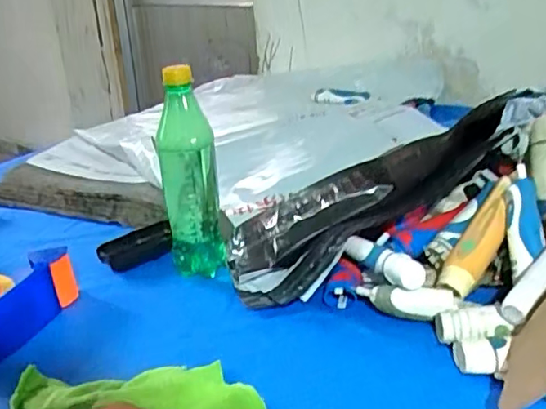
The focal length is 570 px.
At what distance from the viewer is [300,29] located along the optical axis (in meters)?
1.32

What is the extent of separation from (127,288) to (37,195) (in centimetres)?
33.6

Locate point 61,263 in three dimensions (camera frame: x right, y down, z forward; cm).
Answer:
(-22.1, 6.2, 58.8)

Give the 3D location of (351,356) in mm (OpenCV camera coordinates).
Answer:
(71, 137, 524)

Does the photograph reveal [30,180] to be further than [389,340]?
Yes

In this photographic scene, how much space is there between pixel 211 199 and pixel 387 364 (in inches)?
10.53

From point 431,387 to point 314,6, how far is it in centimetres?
99.4

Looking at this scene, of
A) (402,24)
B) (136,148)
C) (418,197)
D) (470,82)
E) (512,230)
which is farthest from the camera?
(402,24)

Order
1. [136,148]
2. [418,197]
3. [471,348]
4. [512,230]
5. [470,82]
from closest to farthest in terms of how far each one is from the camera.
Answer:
1. [471,348]
2. [512,230]
3. [418,197]
4. [136,148]
5. [470,82]

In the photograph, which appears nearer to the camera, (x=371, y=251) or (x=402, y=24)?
(x=371, y=251)

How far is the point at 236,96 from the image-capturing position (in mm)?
1322

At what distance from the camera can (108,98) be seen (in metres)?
2.32

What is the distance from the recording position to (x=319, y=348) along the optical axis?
1.752 feet

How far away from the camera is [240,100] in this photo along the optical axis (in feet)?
4.25

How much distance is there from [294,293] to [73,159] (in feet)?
1.83

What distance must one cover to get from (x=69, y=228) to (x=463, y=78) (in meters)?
0.83

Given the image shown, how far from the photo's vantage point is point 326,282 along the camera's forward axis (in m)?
0.59

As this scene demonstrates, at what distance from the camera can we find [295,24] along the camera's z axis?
1321 millimetres

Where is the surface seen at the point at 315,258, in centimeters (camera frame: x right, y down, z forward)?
(4.4, 5.6, 59.9)

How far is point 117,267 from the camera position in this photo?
2.196ft

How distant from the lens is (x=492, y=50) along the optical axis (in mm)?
1140

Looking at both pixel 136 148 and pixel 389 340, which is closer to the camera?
pixel 389 340

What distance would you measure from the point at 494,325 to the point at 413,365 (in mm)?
78
